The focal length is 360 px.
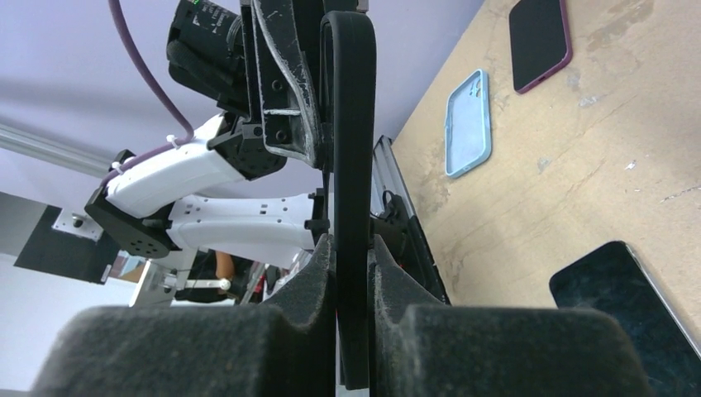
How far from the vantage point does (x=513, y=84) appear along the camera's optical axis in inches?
16.90

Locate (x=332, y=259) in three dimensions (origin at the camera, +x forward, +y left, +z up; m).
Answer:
(0.115, 0.008, -0.017)

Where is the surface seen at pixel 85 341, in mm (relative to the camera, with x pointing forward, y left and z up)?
(33, 25, -13)

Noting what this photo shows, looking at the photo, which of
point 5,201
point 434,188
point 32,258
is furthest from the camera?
point 5,201

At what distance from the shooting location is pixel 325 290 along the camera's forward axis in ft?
0.30

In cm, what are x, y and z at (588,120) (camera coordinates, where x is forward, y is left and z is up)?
(33.1, -21.5, 7.8)

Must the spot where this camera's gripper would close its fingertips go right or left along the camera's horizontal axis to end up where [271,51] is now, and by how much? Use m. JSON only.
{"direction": "left", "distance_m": 0.045}

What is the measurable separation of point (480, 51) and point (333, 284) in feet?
1.73

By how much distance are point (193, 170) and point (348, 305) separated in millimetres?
323

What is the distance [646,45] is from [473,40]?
0.961ft

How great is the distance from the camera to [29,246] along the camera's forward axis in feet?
3.32

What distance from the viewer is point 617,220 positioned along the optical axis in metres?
0.28

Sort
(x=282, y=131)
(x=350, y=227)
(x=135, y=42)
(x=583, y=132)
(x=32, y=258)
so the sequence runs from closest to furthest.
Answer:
(x=350, y=227)
(x=282, y=131)
(x=583, y=132)
(x=135, y=42)
(x=32, y=258)

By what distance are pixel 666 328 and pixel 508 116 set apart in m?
0.28

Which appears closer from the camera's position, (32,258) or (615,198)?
(615,198)

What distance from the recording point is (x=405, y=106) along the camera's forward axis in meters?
0.70

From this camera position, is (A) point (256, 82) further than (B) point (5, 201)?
No

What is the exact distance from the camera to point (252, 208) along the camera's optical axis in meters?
0.48

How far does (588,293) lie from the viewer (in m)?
0.28

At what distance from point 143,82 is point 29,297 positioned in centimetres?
265.8

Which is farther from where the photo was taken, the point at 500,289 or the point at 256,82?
the point at 500,289

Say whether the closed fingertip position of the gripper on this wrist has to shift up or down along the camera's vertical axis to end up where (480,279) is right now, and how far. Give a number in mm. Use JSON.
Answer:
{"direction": "down", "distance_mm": 66}

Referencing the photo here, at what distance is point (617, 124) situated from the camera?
0.30m

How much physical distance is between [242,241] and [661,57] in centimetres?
48.1

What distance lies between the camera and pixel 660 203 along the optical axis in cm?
25.5

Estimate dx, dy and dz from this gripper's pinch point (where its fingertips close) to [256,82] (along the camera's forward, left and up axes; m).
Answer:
(0.083, 0.064, 0.095)

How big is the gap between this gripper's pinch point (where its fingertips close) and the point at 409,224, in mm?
400
